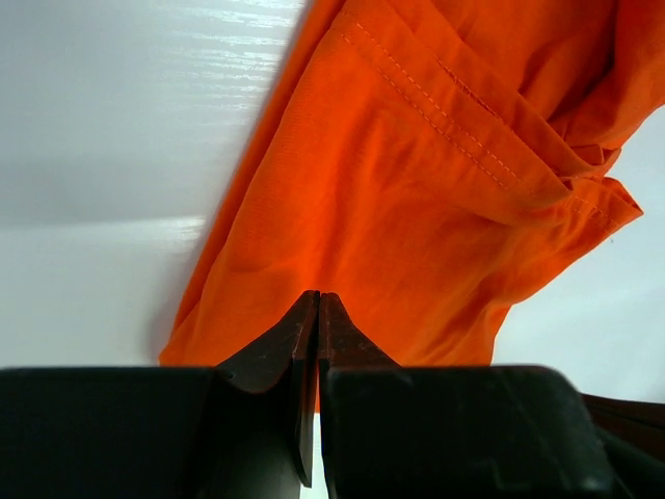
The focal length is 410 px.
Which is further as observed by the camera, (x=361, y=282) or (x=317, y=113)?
(x=361, y=282)

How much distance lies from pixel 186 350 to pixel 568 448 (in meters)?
0.164

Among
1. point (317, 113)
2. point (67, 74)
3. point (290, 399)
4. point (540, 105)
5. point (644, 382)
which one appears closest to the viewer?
point (290, 399)

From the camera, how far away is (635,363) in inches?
18.31

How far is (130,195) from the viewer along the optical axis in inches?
5.62

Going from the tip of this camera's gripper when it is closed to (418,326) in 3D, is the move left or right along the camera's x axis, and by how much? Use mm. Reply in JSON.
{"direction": "right", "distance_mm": 48}

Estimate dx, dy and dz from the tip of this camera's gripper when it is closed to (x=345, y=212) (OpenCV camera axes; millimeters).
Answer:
(10, -34, 19)

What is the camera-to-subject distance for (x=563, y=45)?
0.539 ft

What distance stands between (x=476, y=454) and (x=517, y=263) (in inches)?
8.24

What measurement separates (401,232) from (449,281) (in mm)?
39

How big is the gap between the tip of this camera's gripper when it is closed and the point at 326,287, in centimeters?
2.9

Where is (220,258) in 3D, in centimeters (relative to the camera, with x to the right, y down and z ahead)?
(-4.5, 0.1, 15.9)

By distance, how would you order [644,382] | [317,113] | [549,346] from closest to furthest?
[317,113] → [549,346] → [644,382]

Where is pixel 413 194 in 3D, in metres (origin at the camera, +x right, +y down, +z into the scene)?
(0.034, -0.026, 0.176)

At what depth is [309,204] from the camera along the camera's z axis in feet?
0.518

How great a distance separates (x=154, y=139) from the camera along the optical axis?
13.7 centimetres

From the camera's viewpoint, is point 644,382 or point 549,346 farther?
point 644,382

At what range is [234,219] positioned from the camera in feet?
0.527

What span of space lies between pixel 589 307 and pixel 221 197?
322 millimetres

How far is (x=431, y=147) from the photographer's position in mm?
163

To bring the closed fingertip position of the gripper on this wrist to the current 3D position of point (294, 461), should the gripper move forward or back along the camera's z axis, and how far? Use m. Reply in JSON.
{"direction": "back", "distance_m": 0.068}

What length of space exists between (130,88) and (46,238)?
0.060 meters

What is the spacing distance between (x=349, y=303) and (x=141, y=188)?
9.8cm

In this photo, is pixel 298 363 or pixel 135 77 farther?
pixel 135 77

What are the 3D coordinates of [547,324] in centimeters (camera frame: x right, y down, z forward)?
(16.9, 5.6, 32.3)

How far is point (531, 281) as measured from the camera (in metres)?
0.228

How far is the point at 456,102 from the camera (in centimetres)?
15.6
